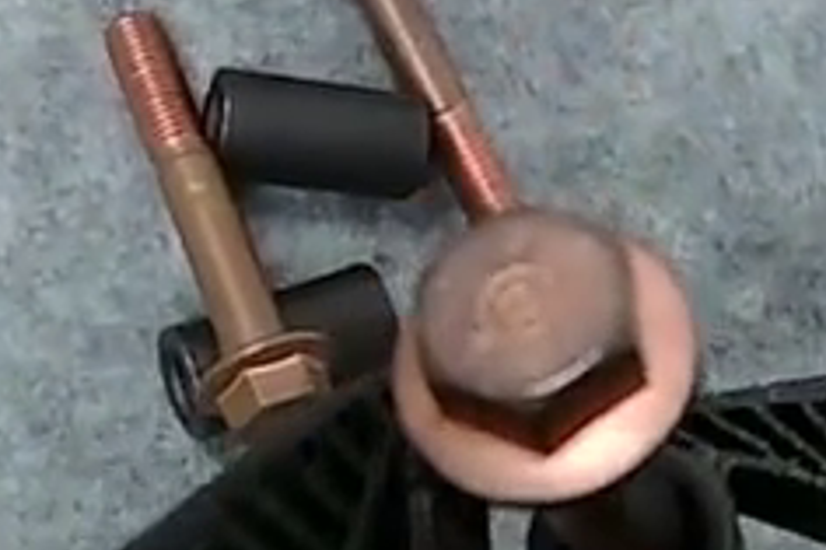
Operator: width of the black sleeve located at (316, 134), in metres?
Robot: 0.018 m
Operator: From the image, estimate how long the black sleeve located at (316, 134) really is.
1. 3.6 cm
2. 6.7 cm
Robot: 1
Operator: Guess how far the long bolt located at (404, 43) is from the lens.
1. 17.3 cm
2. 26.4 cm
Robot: 2
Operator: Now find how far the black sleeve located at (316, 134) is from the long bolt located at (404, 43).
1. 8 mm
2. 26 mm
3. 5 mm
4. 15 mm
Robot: 2
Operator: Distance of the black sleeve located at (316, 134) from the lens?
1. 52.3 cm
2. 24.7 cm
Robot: 2
